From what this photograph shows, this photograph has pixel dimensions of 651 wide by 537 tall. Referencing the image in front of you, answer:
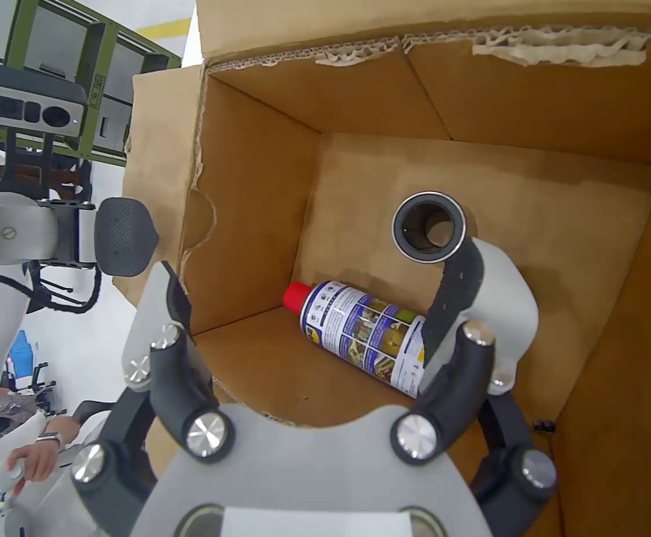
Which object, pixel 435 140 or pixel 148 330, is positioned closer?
pixel 148 330

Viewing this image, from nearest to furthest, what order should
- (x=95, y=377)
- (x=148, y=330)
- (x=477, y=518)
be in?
1. (x=477, y=518)
2. (x=148, y=330)
3. (x=95, y=377)

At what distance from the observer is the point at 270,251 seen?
296 mm

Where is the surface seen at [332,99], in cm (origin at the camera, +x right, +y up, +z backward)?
(0.4, 12.4, -19.0)

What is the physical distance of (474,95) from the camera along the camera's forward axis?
0.449ft

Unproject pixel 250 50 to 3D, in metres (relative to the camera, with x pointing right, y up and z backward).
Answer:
(-0.046, 0.132, -0.152)

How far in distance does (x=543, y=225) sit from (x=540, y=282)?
45 mm

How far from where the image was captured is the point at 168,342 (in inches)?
3.16

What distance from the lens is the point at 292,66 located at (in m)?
0.15

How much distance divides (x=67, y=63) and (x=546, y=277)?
71.89 inches

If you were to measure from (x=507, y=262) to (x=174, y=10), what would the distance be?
7.663ft

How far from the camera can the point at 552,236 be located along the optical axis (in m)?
0.20

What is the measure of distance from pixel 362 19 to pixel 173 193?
18.5 cm

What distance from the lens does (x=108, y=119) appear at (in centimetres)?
125.4

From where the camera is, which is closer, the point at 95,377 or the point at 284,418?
the point at 284,418

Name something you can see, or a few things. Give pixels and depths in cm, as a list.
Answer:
- metal sleeve [428, 226]: 24.1 cm

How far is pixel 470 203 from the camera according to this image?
23.3cm

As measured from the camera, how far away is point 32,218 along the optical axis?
0.18 metres
